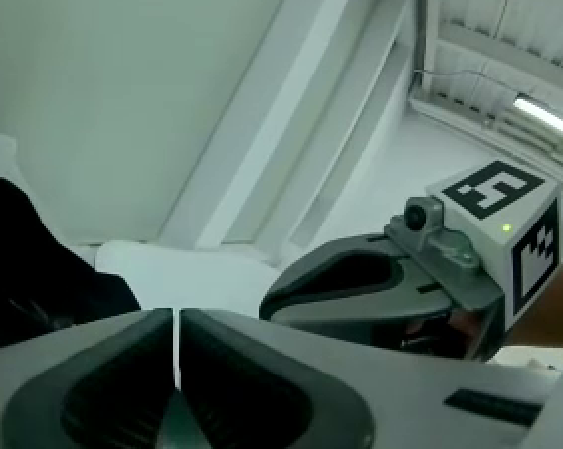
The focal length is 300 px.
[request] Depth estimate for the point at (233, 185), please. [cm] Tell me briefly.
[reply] The estimated depth of the point at (233, 185) from the camera is 115.5 centimeters.
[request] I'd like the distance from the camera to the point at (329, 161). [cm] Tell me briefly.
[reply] In camera coordinates, the point at (329, 161) has a depth of 197.6 centimeters.
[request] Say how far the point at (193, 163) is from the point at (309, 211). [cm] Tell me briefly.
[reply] The real-world distance between the point at (193, 163) and the point at (309, 211) is approximately 169.1 centimeters.
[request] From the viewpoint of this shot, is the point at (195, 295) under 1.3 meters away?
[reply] Yes
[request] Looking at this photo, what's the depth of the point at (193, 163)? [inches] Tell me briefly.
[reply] From the viewpoint of this photo, the point at (193, 163) is 45.0 inches away.
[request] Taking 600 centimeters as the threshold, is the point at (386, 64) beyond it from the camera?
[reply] No
